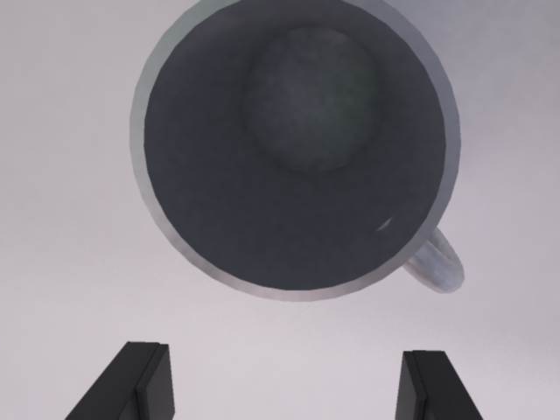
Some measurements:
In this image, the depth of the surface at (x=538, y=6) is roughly 16.8 centimeters.
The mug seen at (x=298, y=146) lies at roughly 19.5 centimeters from the camera.
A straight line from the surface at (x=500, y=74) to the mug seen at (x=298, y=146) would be 9.3 centimeters long.
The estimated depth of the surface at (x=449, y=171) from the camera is 8.6 centimeters.
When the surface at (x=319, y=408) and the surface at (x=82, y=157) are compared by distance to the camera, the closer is the surface at (x=82, y=157).
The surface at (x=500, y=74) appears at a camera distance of 17.9 centimeters.
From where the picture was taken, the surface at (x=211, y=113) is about 14.2 centimeters away.
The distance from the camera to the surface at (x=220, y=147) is 14.9 centimeters.
